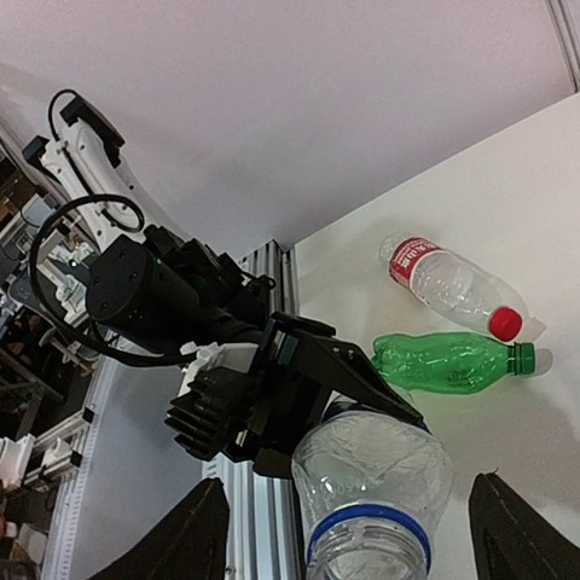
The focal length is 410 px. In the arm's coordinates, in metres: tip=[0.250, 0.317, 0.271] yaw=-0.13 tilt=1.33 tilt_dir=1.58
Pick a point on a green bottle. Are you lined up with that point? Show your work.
Green bottle: at (445, 364)
Going straight down, the gripper lands at: (351, 502)
Offset right in the image ~ -0.014 m, ignoring height (the point only appears right of the landing spot because of the viewpoint)
Offset up in the image ~ 0.199 m
Image right, in the arm's axes = (cos(yaw), sin(yaw)) = (cos(-0.13), sin(-0.13)) = (0.992, -0.130)
Image up, in the arm's axes = (-sin(yaw), cos(yaw)) = (0.130, 0.992)
Move = offset right * image right + offset up * image up = -0.014 * (0.992, -0.130) + 0.199 * (0.130, 0.992) = (0.012, 0.199) m
Goal = tip + move = (0.250, 0.317) + (0.012, 0.199) = (0.262, 0.516) m
Distance to move = sqrt(0.012**2 + 0.199**2) = 0.199 m
Lined up (within 0.02 m)? 0.199 >= 0.02, so no
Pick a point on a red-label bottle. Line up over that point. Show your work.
Red-label bottle: at (445, 282)
Going straight down, the gripper lands at: (351, 502)
Offset right in the image ~ 0.007 m
Offset up in the image ~ 0.306 m
Image right, in the arm's axes = (cos(yaw), sin(yaw)) = (cos(-0.13), sin(-0.13)) = (0.992, -0.130)
Image up, in the arm's axes = (-sin(yaw), cos(yaw)) = (0.130, 0.992)
Move = offset right * image right + offset up * image up = 0.007 * (0.992, -0.130) + 0.306 * (0.130, 0.992) = (0.047, 0.303) m
Goal = tip + move = (0.250, 0.317) + (0.047, 0.303) = (0.297, 0.620) m
Distance to move = sqrt(0.047**2 + 0.303**2) = 0.307 m
Lined up already (within 0.02 m)? 0.307 >= 0.02, so no
